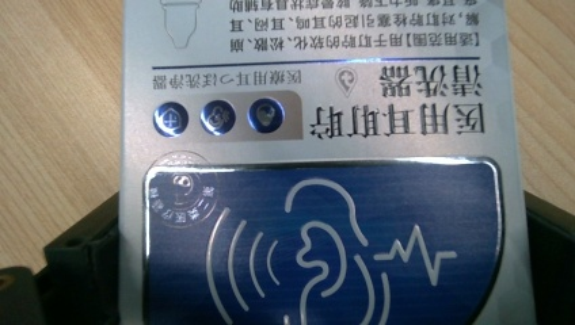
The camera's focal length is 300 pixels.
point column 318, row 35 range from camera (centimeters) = 6.1
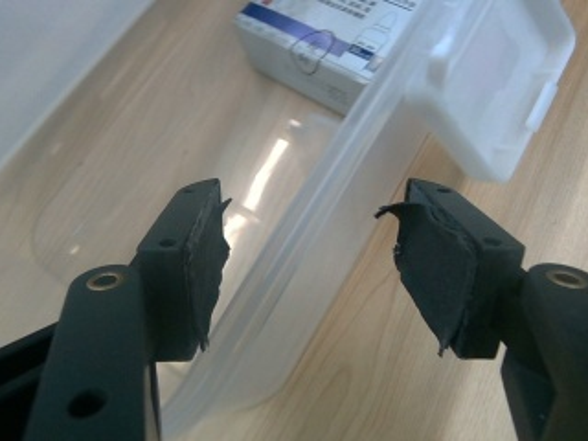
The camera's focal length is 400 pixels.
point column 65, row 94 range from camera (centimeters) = 26.8
